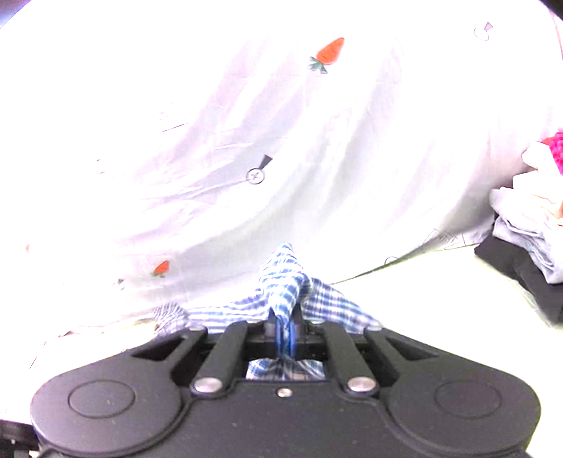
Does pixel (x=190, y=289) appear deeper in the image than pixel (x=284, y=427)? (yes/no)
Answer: yes
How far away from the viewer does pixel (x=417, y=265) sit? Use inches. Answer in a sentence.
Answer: It's 17.2 inches away.
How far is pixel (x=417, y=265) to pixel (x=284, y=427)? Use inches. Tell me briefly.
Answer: Estimated: 18.0 inches.
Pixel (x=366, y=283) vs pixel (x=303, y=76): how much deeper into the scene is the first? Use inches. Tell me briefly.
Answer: Just about 4.6 inches.
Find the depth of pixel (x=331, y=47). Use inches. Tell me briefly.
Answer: Somewhere near 11.7 inches.
